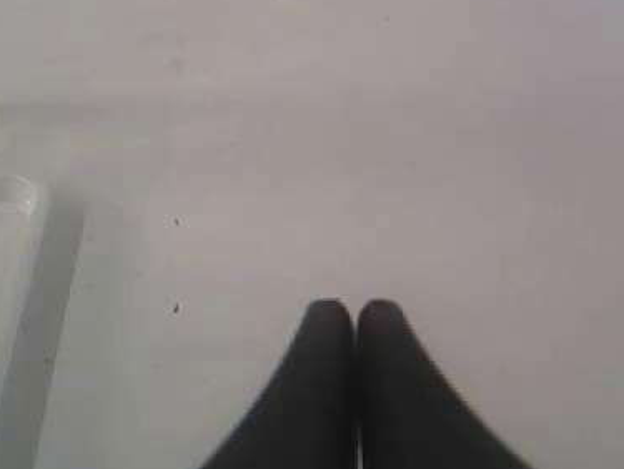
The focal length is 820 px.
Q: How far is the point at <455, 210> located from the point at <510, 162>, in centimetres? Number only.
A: 5.9
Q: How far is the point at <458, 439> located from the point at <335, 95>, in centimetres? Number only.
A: 44.6
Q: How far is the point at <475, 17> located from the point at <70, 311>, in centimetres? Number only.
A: 38.9
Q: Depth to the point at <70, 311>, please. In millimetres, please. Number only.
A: 367
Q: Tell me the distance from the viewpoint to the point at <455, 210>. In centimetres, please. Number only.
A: 42.2
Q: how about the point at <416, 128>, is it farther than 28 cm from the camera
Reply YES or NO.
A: YES
